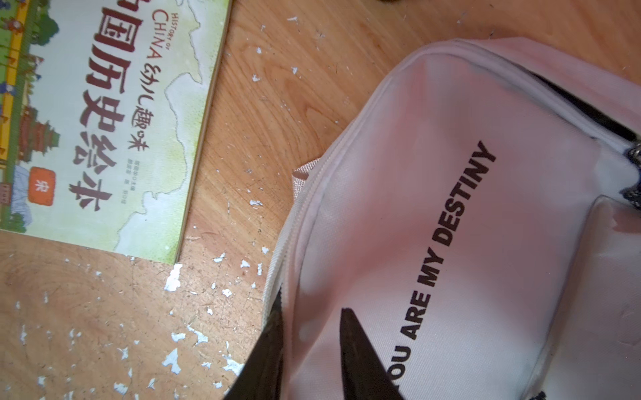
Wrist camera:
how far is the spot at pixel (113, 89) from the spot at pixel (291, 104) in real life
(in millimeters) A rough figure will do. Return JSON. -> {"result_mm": 110}
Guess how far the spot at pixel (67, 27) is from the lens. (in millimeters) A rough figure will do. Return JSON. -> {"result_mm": 132}
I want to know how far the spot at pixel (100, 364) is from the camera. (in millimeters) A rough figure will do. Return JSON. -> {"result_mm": 153}
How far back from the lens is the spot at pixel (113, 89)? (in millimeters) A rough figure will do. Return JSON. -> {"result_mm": 138}
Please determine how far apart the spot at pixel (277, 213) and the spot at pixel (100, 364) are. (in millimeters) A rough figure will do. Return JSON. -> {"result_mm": 153}
